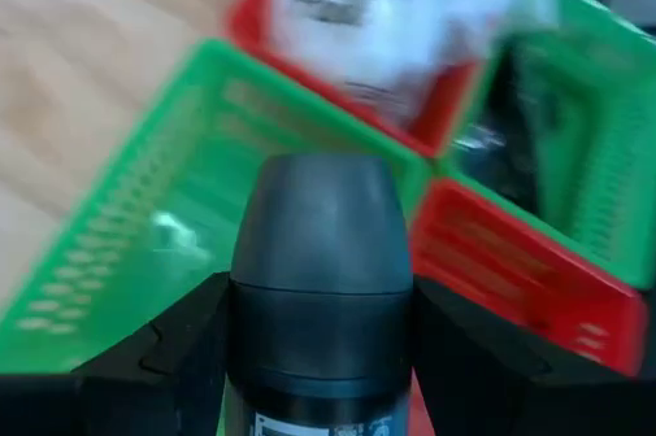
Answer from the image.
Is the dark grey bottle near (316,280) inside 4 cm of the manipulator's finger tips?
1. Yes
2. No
1. Yes
